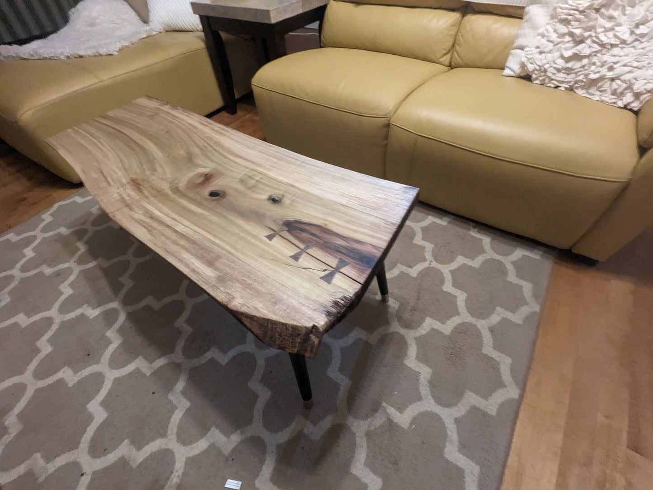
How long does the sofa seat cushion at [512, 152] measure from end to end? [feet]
Around 2.1 feet.
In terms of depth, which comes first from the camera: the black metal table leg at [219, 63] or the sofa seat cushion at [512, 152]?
The sofa seat cushion.
